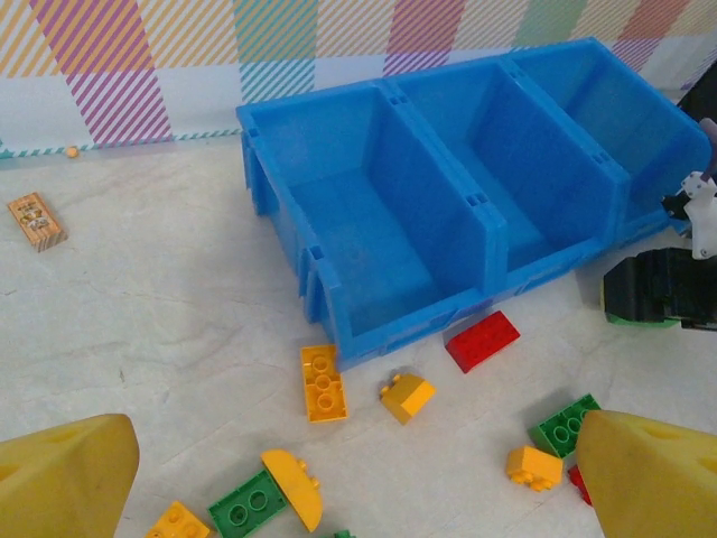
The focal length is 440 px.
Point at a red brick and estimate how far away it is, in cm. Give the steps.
Pixel: (482, 340)
Edge pixels: (454, 358), (510, 321)
Span in pixels = sqrt((510 - 454)**2 + (358 - 321)**2) = 67 px
Real span ~ 6.6 cm
Distance from the camera = focal length * real span / span in pixels = 440 * 6.6 / 67 = 43.3 cm
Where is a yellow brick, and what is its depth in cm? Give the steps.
Pixel: (323, 382)
Edge pixels: (319, 345), (328, 420)
Span in pixels = sqrt((328 - 319)**2 + (420 - 345)**2) = 76 px
Real span ~ 6.3 cm
Distance from the camera = focal length * real span / span in pixels = 440 * 6.3 / 76 = 36.5 cm
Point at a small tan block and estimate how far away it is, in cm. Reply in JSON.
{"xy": [36, 220], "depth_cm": 41.8}
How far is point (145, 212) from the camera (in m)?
0.456
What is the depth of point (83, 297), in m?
0.399
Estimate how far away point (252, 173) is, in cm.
41.6
